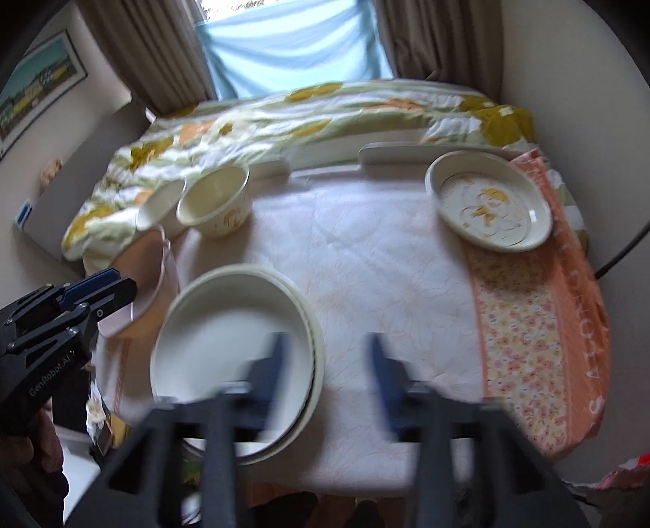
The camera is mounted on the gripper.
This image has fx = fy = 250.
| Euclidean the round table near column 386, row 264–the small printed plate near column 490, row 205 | 17.3 cm |
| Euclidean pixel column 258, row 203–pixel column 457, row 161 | 29.3 cm |
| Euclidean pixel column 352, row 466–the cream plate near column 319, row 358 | 10.5 cm |
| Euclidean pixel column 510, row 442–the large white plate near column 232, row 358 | 23.0 cm |
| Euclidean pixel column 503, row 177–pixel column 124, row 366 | 60.5 cm |
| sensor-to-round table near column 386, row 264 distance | 25.9 cm |
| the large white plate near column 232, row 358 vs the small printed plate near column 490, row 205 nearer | the large white plate |
